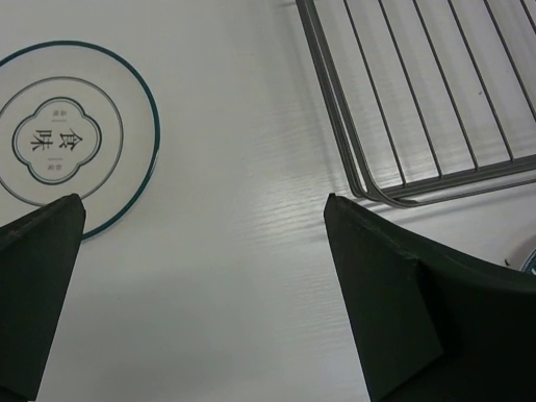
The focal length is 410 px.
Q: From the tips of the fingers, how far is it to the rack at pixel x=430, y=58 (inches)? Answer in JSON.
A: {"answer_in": 12.3}
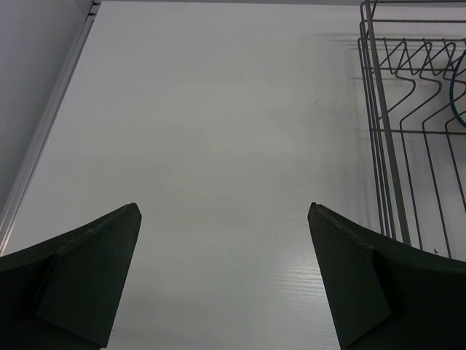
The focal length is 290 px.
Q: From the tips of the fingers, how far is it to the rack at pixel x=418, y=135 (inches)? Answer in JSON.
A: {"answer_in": 14.9}
